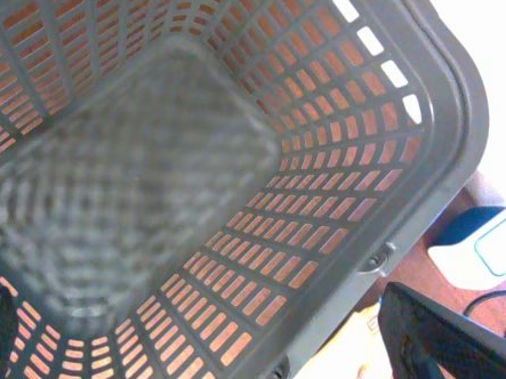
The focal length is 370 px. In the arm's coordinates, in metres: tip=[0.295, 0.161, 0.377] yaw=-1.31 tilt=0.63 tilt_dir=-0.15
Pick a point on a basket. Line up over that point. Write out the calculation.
Basket: pixel (166, 146)
Going straight down, the gripper lands at: (114, 235)
Offset right in the image ≈ 0.061 m
Offset up in the image ≈ 0.111 m
Image right, in the arm's axes = (cos(yaw), sin(yaw)) = (cos(-1.31), sin(-1.31)) = (0.258, -0.966)
Image up, in the arm's axes = (-sin(yaw), cos(yaw)) = (0.966, 0.258)
Move = offset right × image right + offset up × image up = 0.061 × (0.258, -0.966) + 0.111 × (0.966, 0.258) = (0.123, -0.030) m
New position = tip + move = (0.295, 0.161) + (0.123, -0.030) = (0.418, 0.131) m
Distance to move = √(0.123² + (-0.030)²) = 0.127 m
Lined up before the move (within 0.02 m)? 0.127 ≥ 0.02, so no
